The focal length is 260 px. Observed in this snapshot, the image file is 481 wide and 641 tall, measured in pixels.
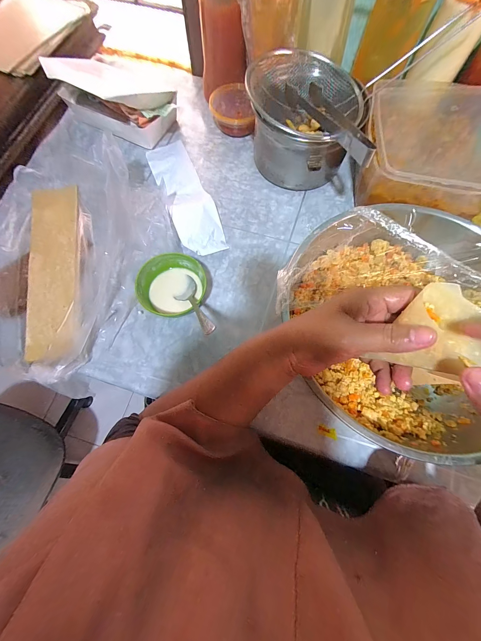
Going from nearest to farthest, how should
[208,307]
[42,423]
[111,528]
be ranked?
1. [111,528]
2. [208,307]
3. [42,423]

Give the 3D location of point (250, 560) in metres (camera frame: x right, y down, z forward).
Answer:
(0.007, 0.181, 0.195)

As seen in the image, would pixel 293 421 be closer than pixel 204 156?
Yes

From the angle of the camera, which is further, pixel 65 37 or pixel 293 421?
pixel 65 37

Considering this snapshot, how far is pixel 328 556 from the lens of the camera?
193mm

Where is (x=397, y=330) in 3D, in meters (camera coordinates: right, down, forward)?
(0.111, 0.007, 0.182)

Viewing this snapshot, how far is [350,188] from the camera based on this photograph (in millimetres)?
450

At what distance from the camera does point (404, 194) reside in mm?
367

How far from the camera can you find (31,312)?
1.205 ft

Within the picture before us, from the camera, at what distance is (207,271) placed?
0.404m

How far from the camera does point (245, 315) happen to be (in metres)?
0.383

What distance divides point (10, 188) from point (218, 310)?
391 mm

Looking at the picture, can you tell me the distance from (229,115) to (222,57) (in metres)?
0.090

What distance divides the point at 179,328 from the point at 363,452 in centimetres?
28.8

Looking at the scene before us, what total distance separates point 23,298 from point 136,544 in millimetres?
376

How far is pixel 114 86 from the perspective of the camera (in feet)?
1.430

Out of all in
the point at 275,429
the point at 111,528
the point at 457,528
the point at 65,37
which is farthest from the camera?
the point at 65,37

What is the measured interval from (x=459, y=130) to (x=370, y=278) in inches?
11.28

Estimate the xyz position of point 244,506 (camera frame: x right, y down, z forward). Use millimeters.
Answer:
(4, 175, 243)

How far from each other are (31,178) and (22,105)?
0.112 metres

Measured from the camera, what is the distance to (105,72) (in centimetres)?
46.9

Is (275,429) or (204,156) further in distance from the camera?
(204,156)

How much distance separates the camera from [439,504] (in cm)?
22.4
